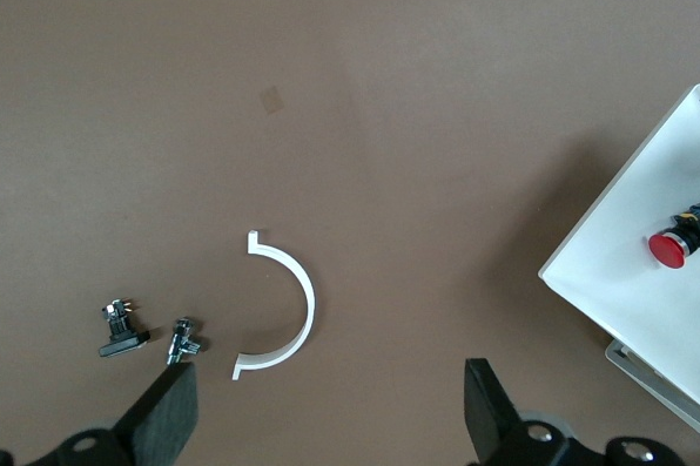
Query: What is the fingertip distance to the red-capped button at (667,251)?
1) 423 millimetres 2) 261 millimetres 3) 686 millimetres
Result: 1)
